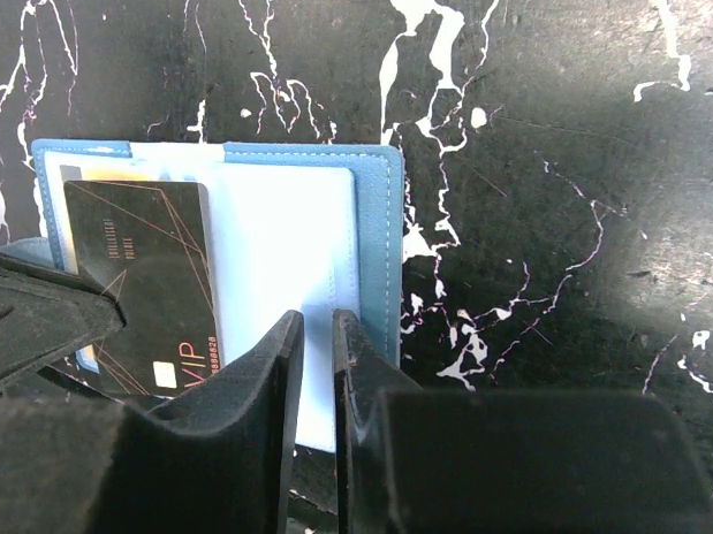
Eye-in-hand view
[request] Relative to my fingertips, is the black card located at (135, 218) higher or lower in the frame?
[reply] Higher
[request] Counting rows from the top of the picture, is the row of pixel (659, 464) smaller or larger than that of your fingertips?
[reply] Larger
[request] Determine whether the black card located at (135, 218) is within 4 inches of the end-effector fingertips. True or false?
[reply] True
